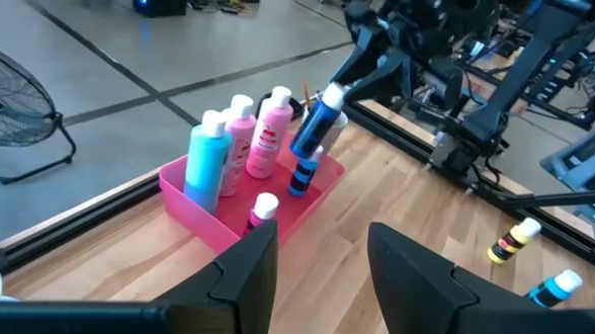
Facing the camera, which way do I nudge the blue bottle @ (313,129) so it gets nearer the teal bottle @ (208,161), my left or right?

Right

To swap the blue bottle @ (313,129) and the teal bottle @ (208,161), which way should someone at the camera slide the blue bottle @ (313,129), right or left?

Left

